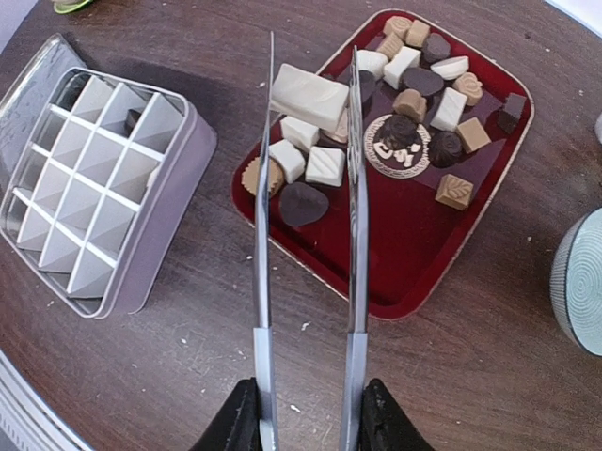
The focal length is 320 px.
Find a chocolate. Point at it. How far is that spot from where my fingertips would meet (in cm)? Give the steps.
Where the fingertips would meet: pixel (310, 392), depth ~ 9.2 cm
Chocolate: pixel (304, 204), depth ~ 22.2 cm
Forward = object depth - fingertip depth = 22.2 - 9.2 = 13.0 cm
Right of the fingertips ~ -0.2 cm
Down from the fingertips ~ -6.7 cm
Distance = sqrt(forward**2 + right**2 + down**2) = sqrt(13.0**2 + (-0.2)**2 + (-6.7)**2) = 14.6 cm
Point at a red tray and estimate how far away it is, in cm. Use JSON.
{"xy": [419, 235], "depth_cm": 23.0}
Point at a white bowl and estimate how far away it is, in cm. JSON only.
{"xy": [576, 281], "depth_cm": 17.0}
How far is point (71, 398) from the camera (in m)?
0.238
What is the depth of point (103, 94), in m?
0.250
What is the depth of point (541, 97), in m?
0.237
